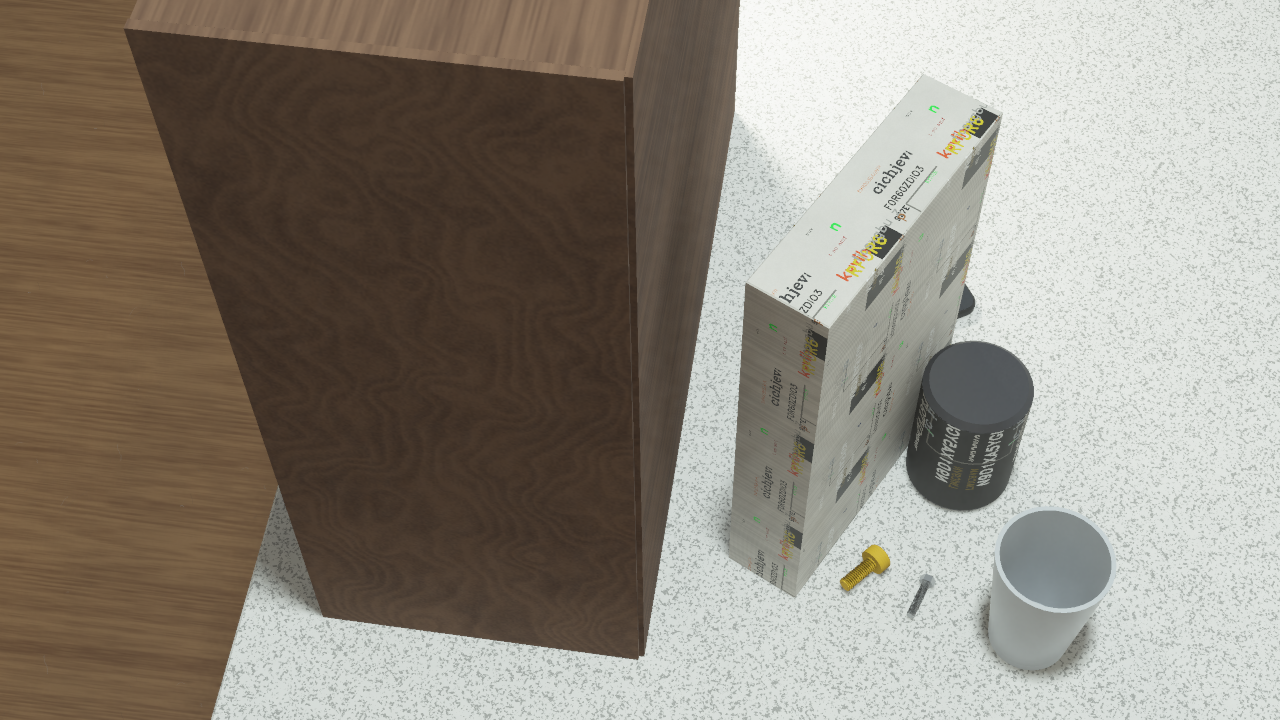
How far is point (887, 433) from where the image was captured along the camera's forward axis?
124.3 centimetres

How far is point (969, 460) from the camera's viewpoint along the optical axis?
1231mm

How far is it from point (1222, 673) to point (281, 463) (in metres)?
0.63

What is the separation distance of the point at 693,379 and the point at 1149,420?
0.33 metres

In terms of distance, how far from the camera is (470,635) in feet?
4.06

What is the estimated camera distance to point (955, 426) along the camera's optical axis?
120.5 cm

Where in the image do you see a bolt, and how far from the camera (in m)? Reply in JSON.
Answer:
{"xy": [869, 564], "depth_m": 1.252}

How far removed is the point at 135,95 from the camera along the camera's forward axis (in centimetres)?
240.6

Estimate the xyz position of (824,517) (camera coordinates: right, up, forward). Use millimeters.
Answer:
(121, -104, 1208)

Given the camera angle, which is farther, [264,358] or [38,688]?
[38,688]

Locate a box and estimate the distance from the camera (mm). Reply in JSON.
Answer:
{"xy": [853, 329], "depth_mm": 1035}

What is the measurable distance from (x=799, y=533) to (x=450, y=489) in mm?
241

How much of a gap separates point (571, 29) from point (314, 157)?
141 millimetres

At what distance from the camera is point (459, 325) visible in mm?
935

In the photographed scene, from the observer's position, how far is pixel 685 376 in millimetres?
1302

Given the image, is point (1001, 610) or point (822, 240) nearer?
point (822, 240)

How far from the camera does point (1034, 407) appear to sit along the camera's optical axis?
1339 mm

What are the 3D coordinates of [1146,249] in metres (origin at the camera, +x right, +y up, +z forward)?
(0.392, 0.086, 1.420)

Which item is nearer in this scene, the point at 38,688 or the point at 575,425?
the point at 575,425
